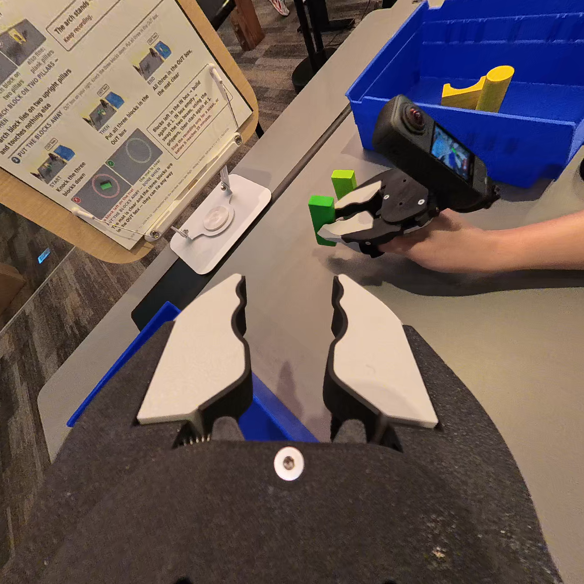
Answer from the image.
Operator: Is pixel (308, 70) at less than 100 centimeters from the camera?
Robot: no
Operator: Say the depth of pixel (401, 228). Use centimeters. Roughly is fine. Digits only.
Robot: 25
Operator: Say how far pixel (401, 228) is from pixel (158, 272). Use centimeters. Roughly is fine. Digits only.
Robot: 50
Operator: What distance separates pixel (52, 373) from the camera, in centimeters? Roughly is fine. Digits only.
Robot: 172
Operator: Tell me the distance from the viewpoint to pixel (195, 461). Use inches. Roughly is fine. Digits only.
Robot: 2
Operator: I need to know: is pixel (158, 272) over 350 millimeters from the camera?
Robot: yes
